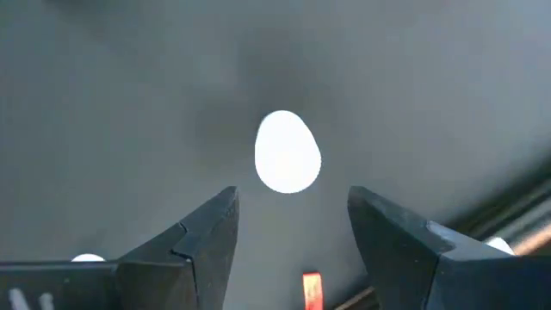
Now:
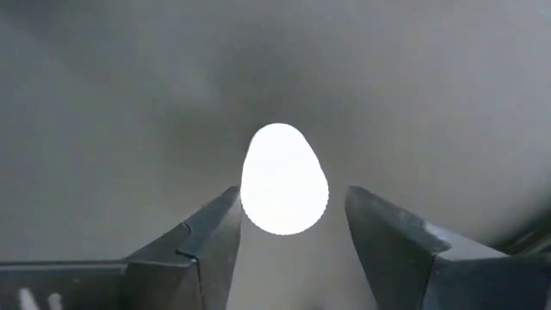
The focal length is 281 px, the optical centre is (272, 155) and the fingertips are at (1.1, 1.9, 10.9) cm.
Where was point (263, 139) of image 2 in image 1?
[270, 125]
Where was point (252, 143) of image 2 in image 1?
[263, 126]
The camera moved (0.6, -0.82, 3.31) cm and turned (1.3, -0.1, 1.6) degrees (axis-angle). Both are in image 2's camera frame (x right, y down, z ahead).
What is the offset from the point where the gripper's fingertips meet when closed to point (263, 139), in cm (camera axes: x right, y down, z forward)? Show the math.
In image 1: (270, 125)
Lens distortion: small
With the camera's turn undone = (270, 125) rotated by (-1.3, 0.1, -1.6) degrees = (270, 131)
Shift in y = 131 - 139 = -8 px, too small to triangulate
Estimated depth: about 13.4 cm
Right of the camera = (x - centre x) * depth / focal length = (263 - 272) * 13.4 / 281 = -0.4 cm
Down from the camera = (y - centre y) * depth / focal length = (139 - 155) * 13.4 / 281 = -0.8 cm
From the fingertips = (right, down, depth) - fingertips = (-0.4, -0.8, 13.4) - (1.1, 1.9, 10.9) = (-1.5, -2.7, 2.5) cm
If I closed now, would that point be between the fingertips? no
